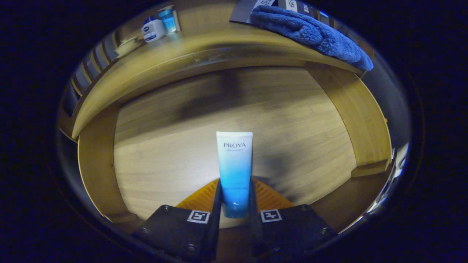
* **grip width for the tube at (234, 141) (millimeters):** 34
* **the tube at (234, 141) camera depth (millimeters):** 119
